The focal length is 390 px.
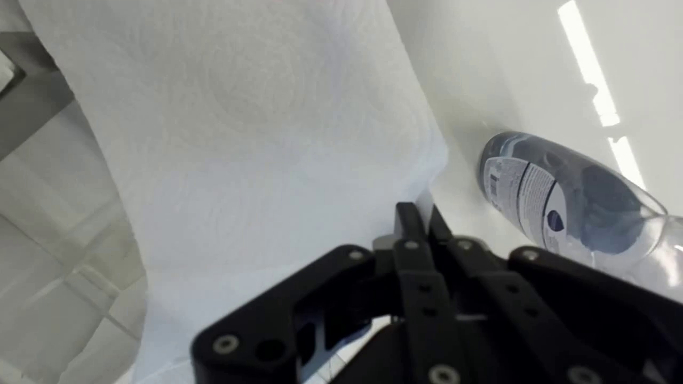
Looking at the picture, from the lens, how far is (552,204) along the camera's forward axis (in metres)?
0.266

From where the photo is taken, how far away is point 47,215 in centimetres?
34.0

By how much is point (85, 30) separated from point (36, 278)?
0.232 meters

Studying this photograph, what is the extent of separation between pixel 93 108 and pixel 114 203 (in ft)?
0.498

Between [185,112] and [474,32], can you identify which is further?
[474,32]

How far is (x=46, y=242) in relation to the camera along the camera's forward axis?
348 millimetres

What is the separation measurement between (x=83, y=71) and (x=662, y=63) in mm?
457

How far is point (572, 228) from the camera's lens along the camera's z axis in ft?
0.812

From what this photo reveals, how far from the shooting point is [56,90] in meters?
0.255

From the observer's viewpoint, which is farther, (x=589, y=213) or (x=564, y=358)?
(x=589, y=213)

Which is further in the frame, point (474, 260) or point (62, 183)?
point (62, 183)

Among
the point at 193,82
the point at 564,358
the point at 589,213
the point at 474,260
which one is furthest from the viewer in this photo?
the point at 589,213

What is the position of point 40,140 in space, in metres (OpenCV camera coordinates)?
(-0.245, -0.044, 0.317)

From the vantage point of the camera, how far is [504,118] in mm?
358

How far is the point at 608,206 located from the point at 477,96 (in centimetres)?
15.3

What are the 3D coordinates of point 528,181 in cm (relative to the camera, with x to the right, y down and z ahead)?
(13.8, -1.0, 29.5)

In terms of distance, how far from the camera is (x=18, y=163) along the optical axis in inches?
12.65

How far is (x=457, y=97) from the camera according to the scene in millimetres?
346

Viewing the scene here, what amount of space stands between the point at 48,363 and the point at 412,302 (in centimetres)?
33.0

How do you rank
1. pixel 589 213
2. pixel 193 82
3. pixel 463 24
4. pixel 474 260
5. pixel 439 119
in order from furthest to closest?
pixel 439 119 → pixel 463 24 → pixel 589 213 → pixel 193 82 → pixel 474 260

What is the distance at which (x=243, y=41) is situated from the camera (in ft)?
0.703

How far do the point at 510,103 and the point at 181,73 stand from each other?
0.908 ft

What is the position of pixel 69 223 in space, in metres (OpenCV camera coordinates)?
(-0.242, 0.026, 0.345)
